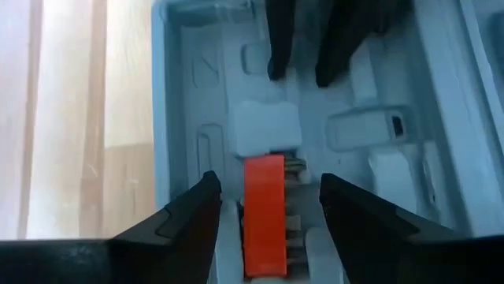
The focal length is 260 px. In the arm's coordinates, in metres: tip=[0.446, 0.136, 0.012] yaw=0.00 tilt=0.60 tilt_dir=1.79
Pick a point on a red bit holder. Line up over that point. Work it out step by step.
Red bit holder: pixel (264, 213)
Where the gripper would land: (275, 186)
Offset right in the picture ~ -0.005 m
Offset up in the picture ~ -0.011 m
Picture right, in the arm's axes = (cos(yaw), sin(yaw)) = (cos(0.00), sin(0.00)) = (1.000, 0.000)
Picture up, in the arm's axes = (-sin(yaw), cos(yaw)) = (0.000, 1.000)
Move = offset right * picture right + offset up * picture up = -0.005 * (1.000, 0.000) + (-0.011) * (0.000, 1.000) = (-0.005, -0.011) m
Target = tip + move = (0.446, 0.136) + (-0.005, -0.011) = (0.441, 0.125) m
Distance to move = sqrt((-0.005)**2 + (-0.011)**2) = 0.012 m
Lined up before the move (within 0.02 m)? 0.012 < 0.02, so yes
